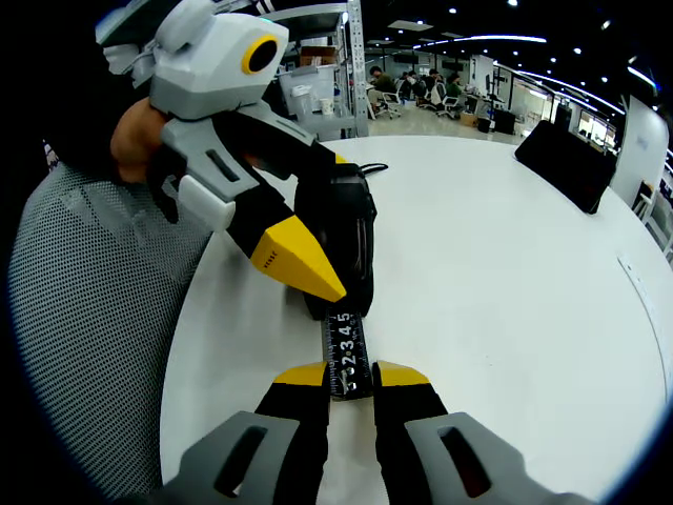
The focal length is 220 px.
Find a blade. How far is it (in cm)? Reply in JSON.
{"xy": [346, 348], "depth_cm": 12.1}
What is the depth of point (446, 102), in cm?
331.4
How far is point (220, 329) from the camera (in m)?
0.149
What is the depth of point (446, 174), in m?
0.293
